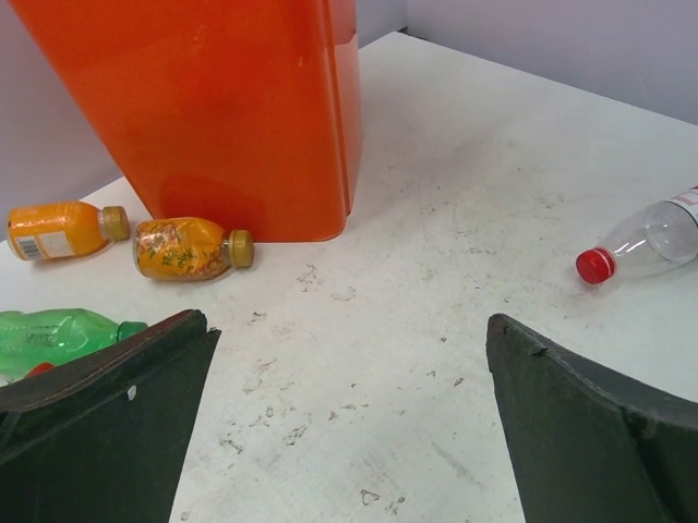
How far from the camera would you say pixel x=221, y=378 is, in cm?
43.8 centimetres
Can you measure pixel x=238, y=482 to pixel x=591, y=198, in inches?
18.7 inches
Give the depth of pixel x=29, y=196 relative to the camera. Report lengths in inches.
24.4 inches
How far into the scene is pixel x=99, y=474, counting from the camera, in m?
0.088 metres
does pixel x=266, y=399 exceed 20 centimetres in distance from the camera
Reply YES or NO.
YES
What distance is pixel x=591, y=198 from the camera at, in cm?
53.9 centimetres
